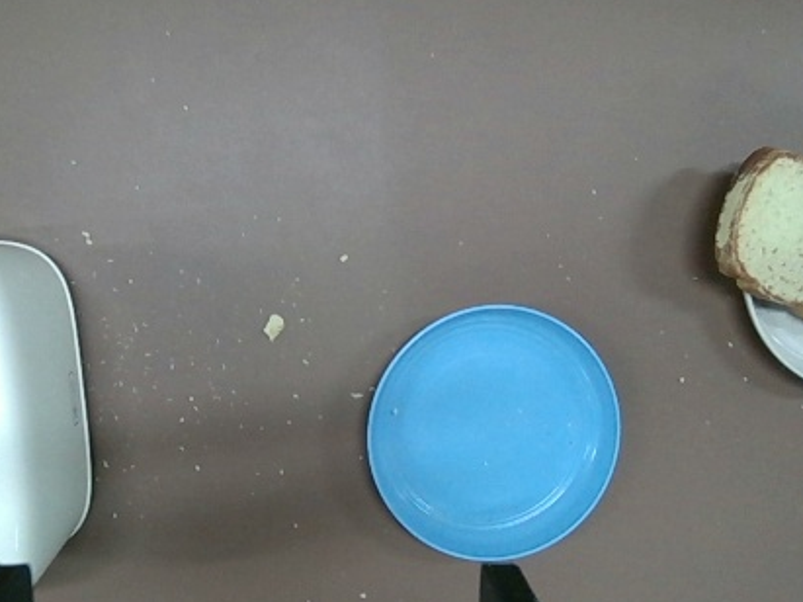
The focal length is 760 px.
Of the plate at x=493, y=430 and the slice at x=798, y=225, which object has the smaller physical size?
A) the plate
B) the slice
B) the slice
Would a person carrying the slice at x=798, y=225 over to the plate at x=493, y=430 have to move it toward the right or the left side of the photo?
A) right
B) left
B) left
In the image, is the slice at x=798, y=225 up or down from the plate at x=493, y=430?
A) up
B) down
A) up
